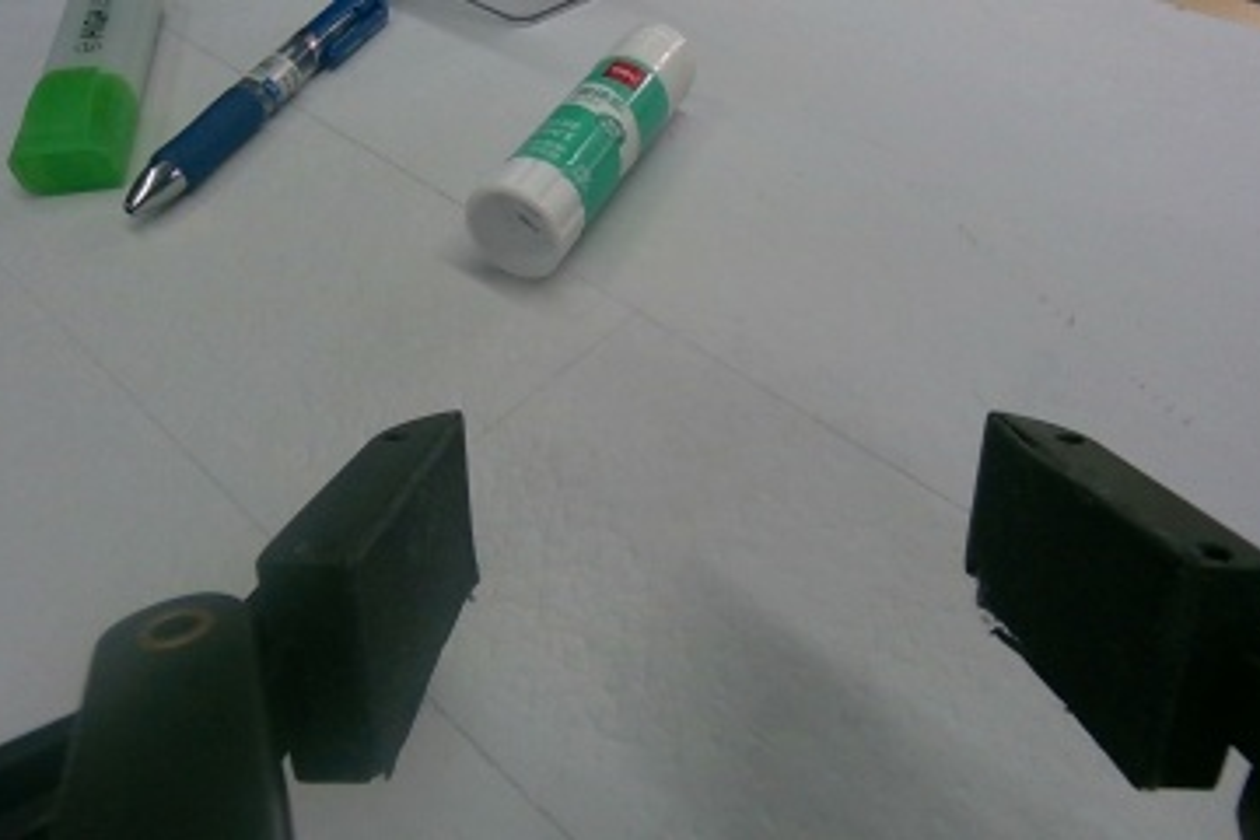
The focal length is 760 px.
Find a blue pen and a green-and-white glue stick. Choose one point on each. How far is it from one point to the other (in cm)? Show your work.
Blue pen: pixel (260, 99), depth ≈ 22.2 cm
Green-and-white glue stick: pixel (582, 148), depth ≈ 18.5 cm
Gap in the image plane ≈ 10.2 cm
Depth gap = 22.2 - 18.5 = 3.7 cm
Straight-line distance = sqrt(gap in the image plane^2 + depth gap^2) = sqrt(10.2^2 + 3.7^2) = 10.9 cm
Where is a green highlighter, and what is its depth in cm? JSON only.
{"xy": [82, 92], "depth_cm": 20.7}
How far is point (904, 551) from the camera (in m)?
0.15
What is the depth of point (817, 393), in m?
0.17
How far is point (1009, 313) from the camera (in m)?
0.19
